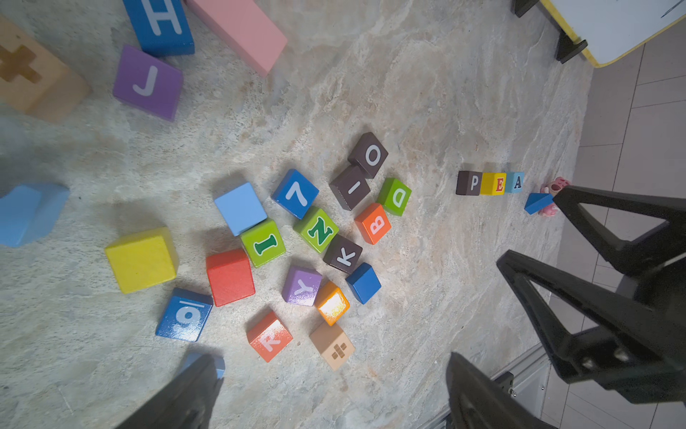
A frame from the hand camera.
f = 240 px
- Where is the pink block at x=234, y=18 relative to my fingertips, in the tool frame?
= left by 6.4 cm, up by 13.1 cm and forward by 13.6 cm
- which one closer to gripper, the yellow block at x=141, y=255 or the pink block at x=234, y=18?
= yellow block
